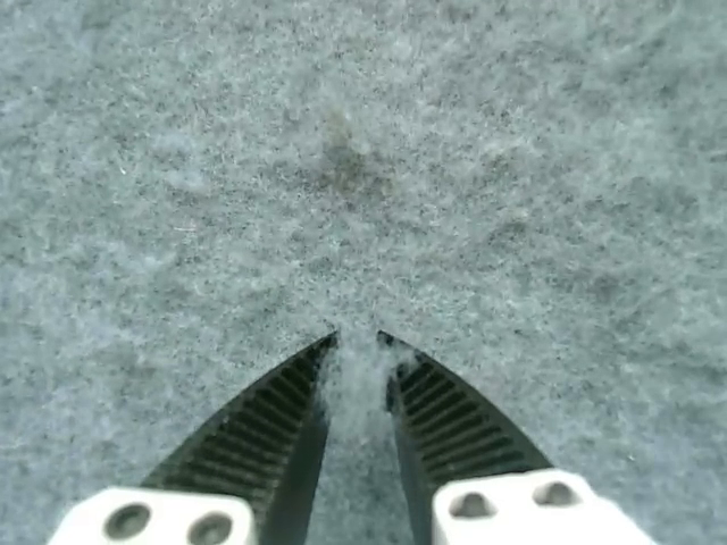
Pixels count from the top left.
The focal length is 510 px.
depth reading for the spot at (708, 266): 131 millimetres
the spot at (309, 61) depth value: 147 millimetres
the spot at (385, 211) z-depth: 140 millimetres
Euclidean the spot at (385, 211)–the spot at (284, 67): 51 millimetres
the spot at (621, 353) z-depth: 131 millimetres
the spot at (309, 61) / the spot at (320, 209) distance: 43 millimetres
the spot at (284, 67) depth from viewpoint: 147 millimetres
